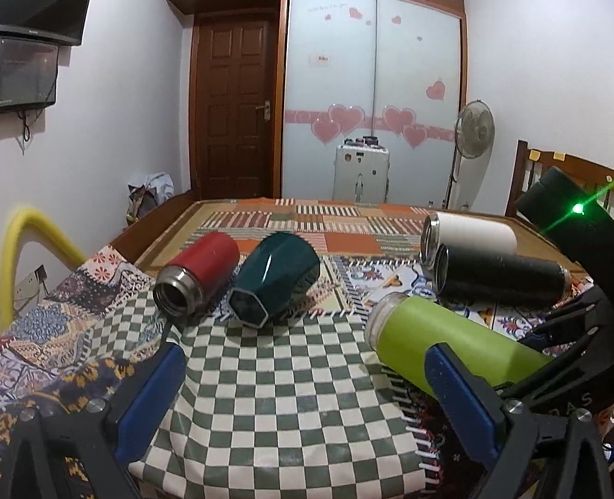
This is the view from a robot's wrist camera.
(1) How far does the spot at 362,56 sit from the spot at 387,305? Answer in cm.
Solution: They're about 227.2 centimetres apart.
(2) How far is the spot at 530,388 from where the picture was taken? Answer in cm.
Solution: Depth: 9.3 centimetres.
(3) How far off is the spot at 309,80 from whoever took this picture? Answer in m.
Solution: The camera is 1.915 metres from the spot at 309,80.
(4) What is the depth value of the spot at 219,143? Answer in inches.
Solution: I'd estimate 103.4 inches.
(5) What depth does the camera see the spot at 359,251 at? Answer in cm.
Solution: It's about 90.0 centimetres away.
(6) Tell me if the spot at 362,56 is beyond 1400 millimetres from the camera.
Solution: Yes
